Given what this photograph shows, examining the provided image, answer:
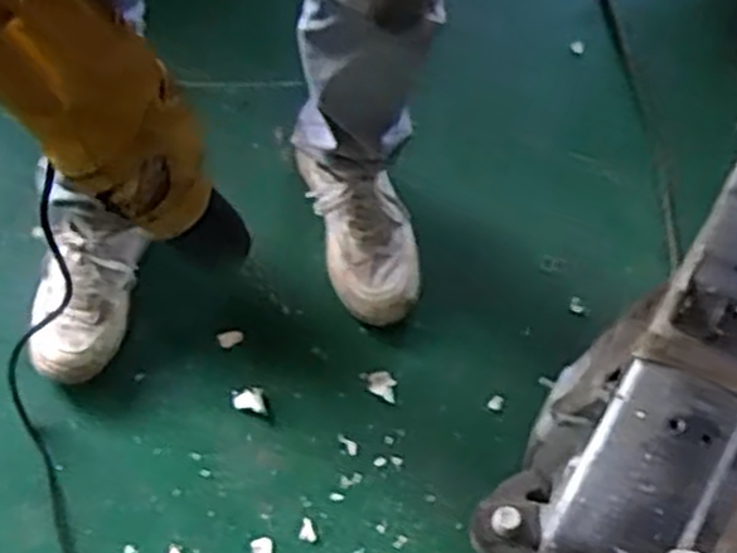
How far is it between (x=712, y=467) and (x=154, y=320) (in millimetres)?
692

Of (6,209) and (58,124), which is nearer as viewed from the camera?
(58,124)

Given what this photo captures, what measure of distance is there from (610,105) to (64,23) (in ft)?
3.314

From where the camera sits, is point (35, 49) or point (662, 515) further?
point (662, 515)

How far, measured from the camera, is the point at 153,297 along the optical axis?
41.18 inches

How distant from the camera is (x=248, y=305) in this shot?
1057mm

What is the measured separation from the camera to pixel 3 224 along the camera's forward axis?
106.0 centimetres

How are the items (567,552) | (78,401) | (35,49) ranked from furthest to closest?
1. (78,401)
2. (567,552)
3. (35,49)

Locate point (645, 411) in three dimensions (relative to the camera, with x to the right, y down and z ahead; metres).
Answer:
(0.161, 0.080, 0.541)

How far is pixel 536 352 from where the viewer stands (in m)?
1.075

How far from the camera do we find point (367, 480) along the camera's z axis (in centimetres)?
99.7

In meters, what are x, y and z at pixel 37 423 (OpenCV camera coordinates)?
(-0.377, 0.167, 0.979)

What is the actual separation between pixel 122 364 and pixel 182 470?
143 mm

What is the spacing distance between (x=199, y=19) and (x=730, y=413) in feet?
3.200

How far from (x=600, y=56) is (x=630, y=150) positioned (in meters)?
0.146

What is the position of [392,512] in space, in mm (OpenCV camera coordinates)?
(24, 261, 985)

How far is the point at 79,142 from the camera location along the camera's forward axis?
1.219ft

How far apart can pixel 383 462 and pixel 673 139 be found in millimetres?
584

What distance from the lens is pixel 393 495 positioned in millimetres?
993

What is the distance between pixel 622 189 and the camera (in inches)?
47.29

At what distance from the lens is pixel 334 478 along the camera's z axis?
3.257 ft

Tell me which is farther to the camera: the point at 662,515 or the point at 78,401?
the point at 78,401

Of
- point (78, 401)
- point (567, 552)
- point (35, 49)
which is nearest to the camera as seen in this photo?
point (35, 49)
